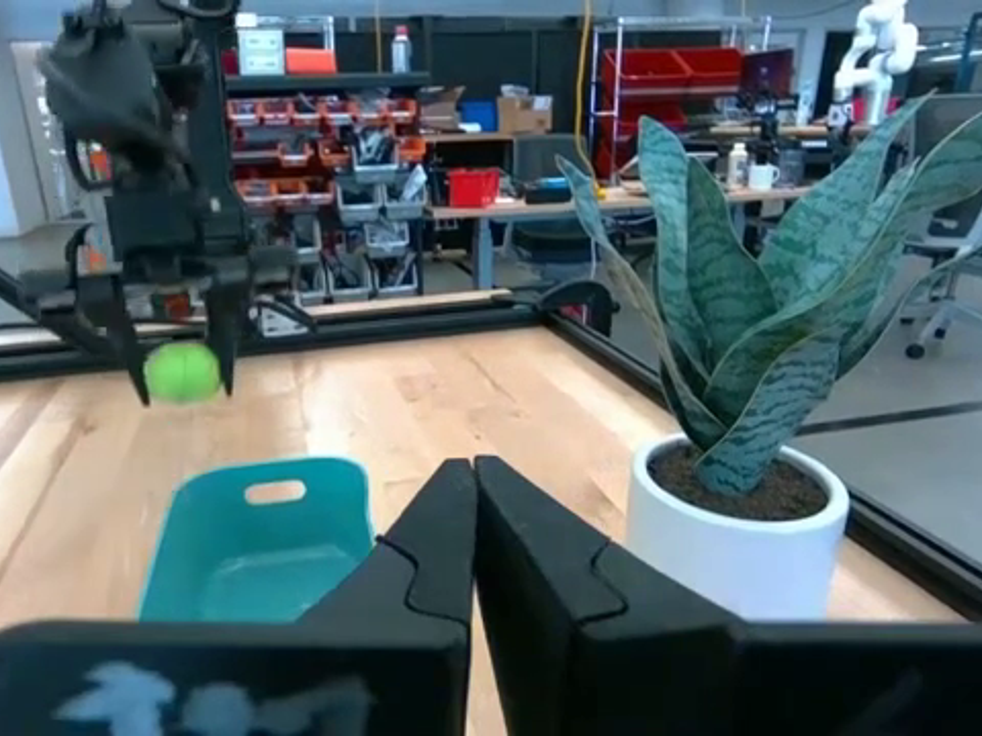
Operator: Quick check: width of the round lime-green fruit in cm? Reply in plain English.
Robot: For the round lime-green fruit, the width is 4.6 cm.
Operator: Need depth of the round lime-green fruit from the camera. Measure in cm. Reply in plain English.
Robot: Seen from the camera, the round lime-green fruit lies at a depth of 42.5 cm.
